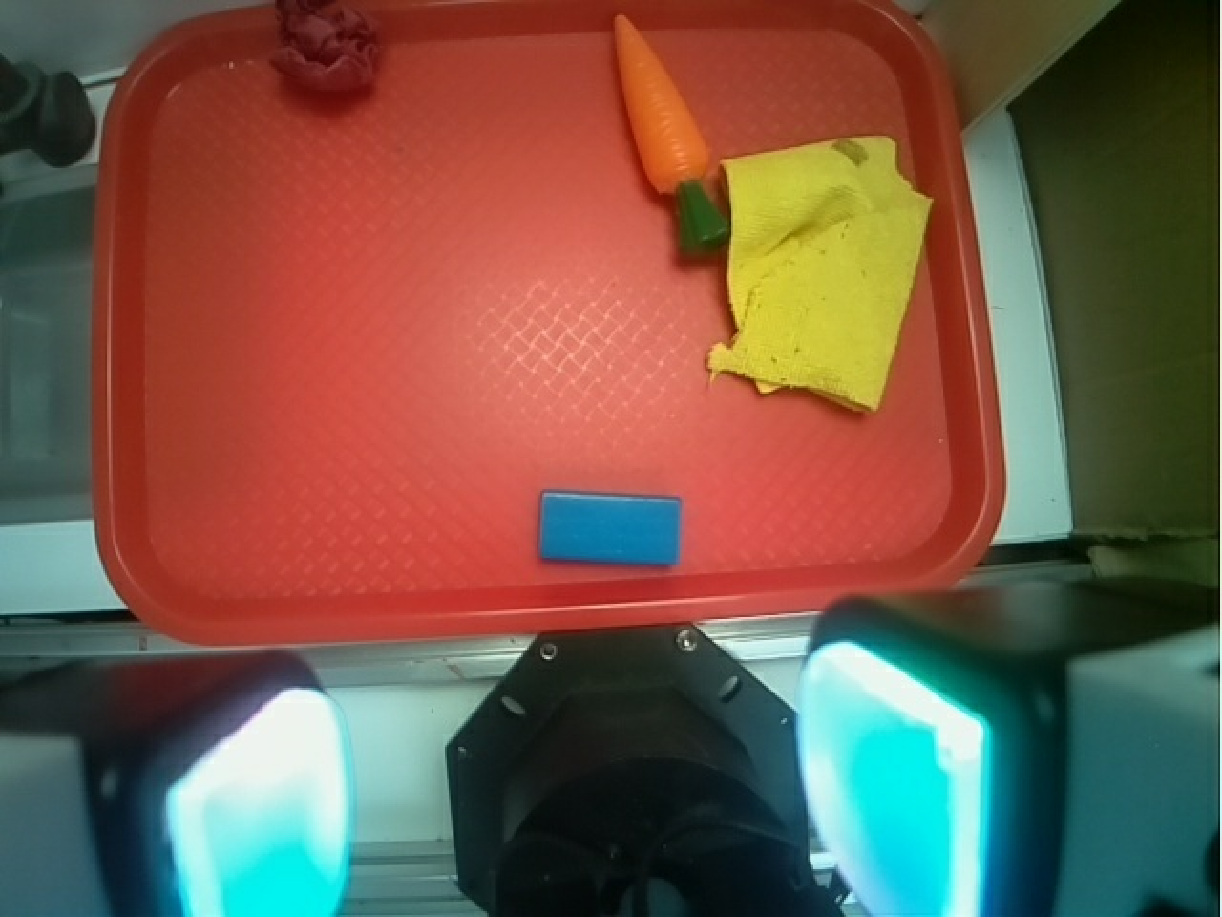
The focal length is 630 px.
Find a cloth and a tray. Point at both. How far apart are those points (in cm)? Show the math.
Cloth: at (821, 277), depth ~ 27.9 cm
Tray: at (115, 383), depth ~ 27.8 cm
Difference in the image plane ~ 32.6 cm
Depth difference = 27.9 - 27.8 = 0.1 cm
Distance = sqrt(difference in the image plane**2 + depth difference**2) = sqrt(32.6**2 + 0.1**2) = 32.6 cm
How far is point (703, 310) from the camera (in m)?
0.292
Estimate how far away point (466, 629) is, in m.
0.275
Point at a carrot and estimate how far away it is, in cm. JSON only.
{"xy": [663, 115], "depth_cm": 27.7}
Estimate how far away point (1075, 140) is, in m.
0.267
